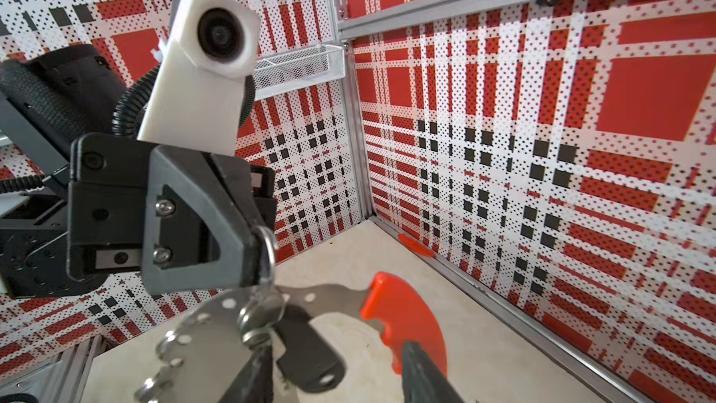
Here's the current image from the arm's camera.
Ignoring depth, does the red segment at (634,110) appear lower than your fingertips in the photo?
No

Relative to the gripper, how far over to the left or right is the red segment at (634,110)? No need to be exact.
Right: 31 cm

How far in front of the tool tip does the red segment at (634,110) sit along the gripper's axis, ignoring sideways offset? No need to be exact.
Roughly 23 cm

